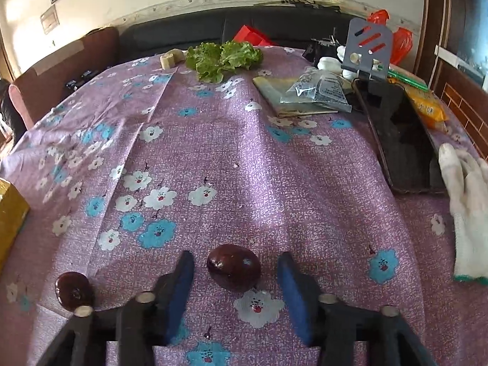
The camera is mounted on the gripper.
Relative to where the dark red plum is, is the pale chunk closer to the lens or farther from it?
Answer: Farther
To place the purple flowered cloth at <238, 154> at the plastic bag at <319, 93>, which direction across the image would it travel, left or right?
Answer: Right
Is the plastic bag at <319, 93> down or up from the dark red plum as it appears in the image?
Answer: Up
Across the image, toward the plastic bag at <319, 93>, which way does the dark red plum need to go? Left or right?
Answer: Right
